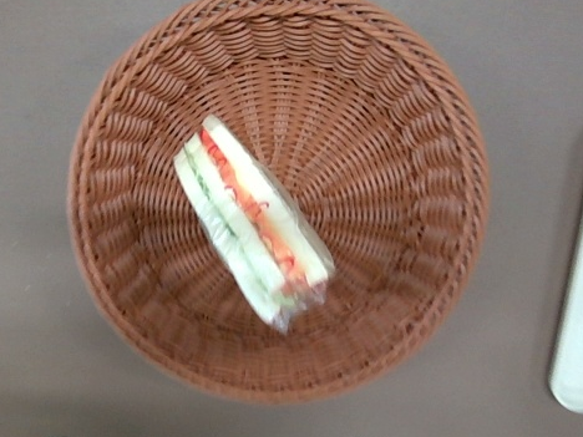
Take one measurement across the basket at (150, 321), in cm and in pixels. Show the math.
Physical size ≈ 28.8 cm
Edge pixels: (69, 194), (487, 194)
Apparent size = 487 - 69 = 418 px
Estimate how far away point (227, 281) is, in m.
0.40
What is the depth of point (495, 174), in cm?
38.2
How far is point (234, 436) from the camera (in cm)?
46.4
